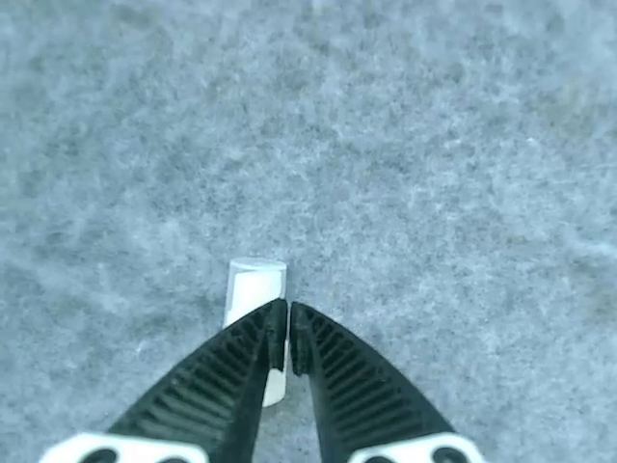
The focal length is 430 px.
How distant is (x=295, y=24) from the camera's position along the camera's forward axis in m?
0.128

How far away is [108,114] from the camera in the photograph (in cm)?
13.6

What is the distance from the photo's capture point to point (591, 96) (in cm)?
12.3

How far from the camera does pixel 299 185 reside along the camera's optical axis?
134 millimetres

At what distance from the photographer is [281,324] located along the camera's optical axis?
0.396 feet

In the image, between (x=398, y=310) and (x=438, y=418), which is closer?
(x=438, y=418)

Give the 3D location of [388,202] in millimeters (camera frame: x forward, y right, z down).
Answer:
(132, 21, -9)

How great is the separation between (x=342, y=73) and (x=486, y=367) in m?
0.101

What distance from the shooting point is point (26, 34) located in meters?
0.135

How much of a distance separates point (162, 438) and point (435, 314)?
8.8cm

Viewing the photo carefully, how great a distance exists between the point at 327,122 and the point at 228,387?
0.079m

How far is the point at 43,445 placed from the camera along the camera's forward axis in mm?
156

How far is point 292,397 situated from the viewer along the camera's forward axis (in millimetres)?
145

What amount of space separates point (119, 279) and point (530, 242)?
131 millimetres

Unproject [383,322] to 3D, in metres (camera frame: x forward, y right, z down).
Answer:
(0.138, 0.020, 0.029)

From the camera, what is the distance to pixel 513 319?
0.134m

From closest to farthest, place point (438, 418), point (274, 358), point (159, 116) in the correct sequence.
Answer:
1. point (438, 418)
2. point (274, 358)
3. point (159, 116)

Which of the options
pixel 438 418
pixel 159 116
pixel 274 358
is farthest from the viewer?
pixel 159 116

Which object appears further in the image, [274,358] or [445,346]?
[445,346]

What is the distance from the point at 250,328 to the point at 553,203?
9.4 cm

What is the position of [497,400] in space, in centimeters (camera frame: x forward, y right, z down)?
(13.9, 5.7, 5.4)

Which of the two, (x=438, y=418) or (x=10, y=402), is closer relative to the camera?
(x=438, y=418)

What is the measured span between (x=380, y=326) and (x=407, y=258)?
24 mm
